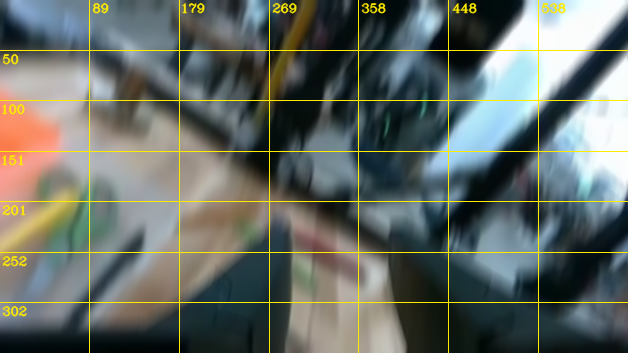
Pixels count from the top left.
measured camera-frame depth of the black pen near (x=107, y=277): 0.34 metres
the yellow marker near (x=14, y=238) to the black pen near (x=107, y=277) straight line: 0.07 metres
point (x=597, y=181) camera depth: 4.57 metres
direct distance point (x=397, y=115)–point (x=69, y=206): 2.52 metres
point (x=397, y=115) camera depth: 2.73 metres
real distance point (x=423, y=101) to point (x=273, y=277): 2.83 metres
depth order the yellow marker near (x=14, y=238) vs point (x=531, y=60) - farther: point (x=531, y=60)
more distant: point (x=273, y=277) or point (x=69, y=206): point (x=69, y=206)
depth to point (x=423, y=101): 2.77 metres
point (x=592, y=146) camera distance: 4.59 metres
